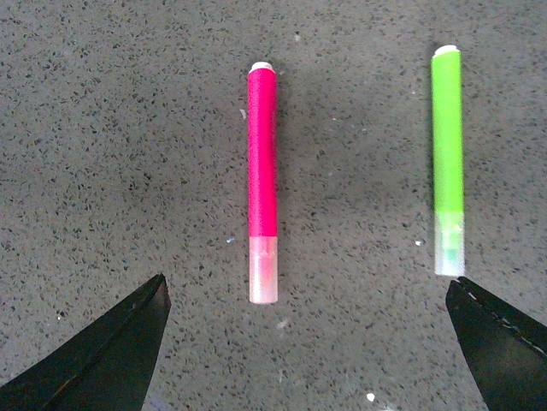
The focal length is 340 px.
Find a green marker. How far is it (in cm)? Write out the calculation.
Location: (447, 59)
Endpoints: (445, 45), (450, 275)
Size in the image = sqrt((450 - 445)^2 + (275 - 45)^2) = 230 px
True size: about 12.8 cm
Depth = focal length * true size / size in the image = 340 * 12.8 / 230 = 18.9 cm
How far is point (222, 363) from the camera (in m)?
0.184
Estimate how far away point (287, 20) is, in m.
0.200
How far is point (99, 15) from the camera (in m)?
0.197
